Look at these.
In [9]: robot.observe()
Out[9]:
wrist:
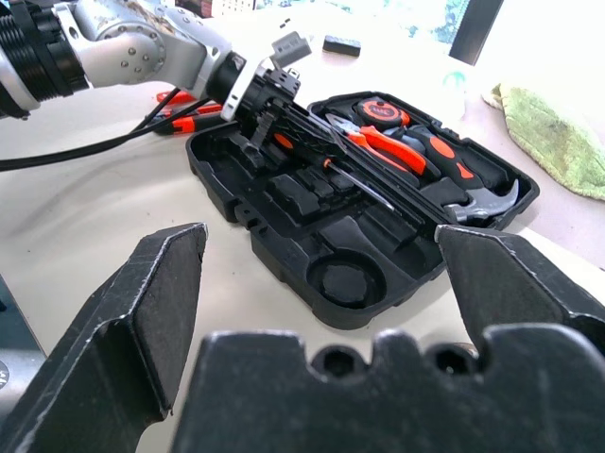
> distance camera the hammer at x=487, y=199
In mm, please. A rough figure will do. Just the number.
354
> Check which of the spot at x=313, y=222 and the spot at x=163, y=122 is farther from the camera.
spot at x=163, y=122
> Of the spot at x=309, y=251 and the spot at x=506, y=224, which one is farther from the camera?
spot at x=506, y=224
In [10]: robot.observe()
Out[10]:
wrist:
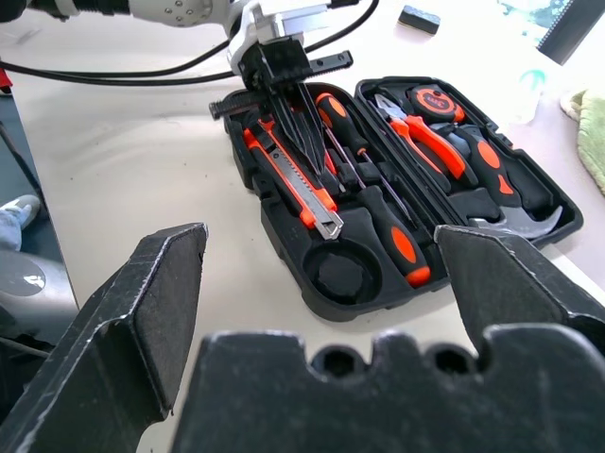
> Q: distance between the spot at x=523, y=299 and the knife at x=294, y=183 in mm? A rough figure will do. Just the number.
249
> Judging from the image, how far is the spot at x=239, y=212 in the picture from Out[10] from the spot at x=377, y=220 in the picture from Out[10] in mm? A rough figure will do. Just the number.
112
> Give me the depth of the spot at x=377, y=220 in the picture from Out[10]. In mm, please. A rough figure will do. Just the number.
301
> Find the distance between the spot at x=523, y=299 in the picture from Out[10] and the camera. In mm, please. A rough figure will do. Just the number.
66
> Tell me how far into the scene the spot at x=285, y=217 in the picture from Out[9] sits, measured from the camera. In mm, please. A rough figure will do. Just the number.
319
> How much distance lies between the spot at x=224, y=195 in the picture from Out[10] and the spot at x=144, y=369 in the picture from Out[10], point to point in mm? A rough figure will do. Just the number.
259
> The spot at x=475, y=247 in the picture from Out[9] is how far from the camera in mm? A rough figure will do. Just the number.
84
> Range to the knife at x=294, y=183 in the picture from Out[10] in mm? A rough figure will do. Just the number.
307
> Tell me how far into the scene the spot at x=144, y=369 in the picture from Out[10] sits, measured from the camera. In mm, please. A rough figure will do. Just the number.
63
